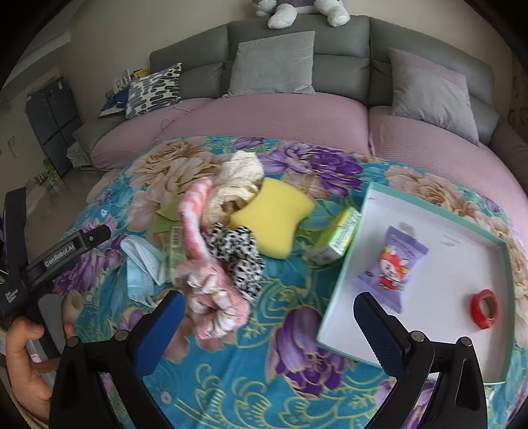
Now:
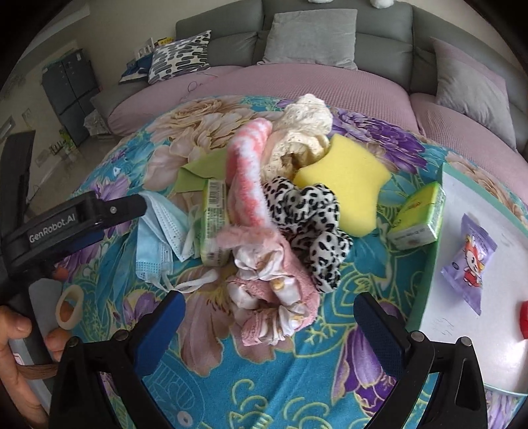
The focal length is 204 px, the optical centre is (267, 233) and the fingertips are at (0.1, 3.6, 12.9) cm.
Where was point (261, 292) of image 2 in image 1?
[207, 302]
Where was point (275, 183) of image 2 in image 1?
[210, 229]
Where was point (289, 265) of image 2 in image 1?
[222, 283]
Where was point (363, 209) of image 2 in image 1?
[280, 238]
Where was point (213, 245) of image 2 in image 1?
[176, 272]
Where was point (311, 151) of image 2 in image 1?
[242, 198]
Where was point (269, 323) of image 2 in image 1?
[212, 322]
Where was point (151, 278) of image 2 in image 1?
[139, 298]
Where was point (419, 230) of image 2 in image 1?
[325, 249]
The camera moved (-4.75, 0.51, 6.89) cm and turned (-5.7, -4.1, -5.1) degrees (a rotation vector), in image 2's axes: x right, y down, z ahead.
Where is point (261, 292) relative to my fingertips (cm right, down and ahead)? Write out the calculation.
In image 1: (207, 302)
Lens distortion: too large to triangulate
Estimated depth: about 13.3 cm
Right of the camera: about -0.4 cm
Down from the camera: about 4.0 cm
From the fingertips = (right, down, depth) - fingertips = (-0.4, 4.0, 13.3) - (0.1, 3.6, 12.9) = (-0.5, 0.4, 0.4) cm
Would closing now pinch that exact spot? yes
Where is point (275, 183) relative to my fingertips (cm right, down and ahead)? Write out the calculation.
In image 1: (210, 229)
Lens distortion: small
Without the rotation = (210, 229) rotated by (5.7, 4.1, 5.1) degrees = (227, 204)
Parallax in x = 227 - 275 = -48 px
Pixels from centre = 227 - 267 = -40 px
Depth = (focal length * move right - pixels from centre * move ahead) / parallax = (204 * (-4.75) - (-40) * 6.89) / (-48) = (-969 - (-275.6)) / (-48) = -693.4 / (-48) = 14.4 cm
Right of the camera = (x - centre x) * depth / focal length = (275 - 267) * 14.4 / 204 = 0.6 cm
Down from the camera = (y - centre y) * depth / focal length = (183 - 233) * 14.4 / 204 = -3.5 cm
From the fingertips = (right, down, depth) - fingertips = (0.6, -3.5, 14.4) - (0.1, 3.6, 12.9) = (0.5, -7.1, 1.5) cm
Would closing now pinch that exact spot? no
